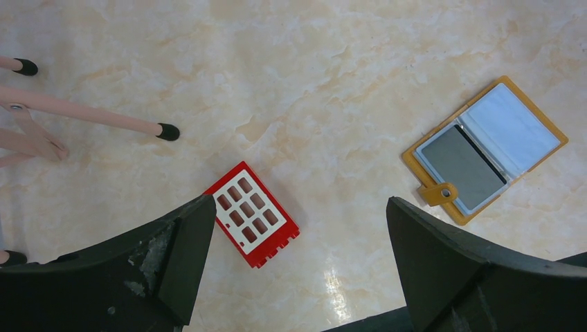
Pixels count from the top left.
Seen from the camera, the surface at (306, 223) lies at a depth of 14 inches.
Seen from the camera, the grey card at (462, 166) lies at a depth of 13 inches.
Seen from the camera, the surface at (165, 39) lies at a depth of 15 inches.
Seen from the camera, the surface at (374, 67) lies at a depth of 15 inches.
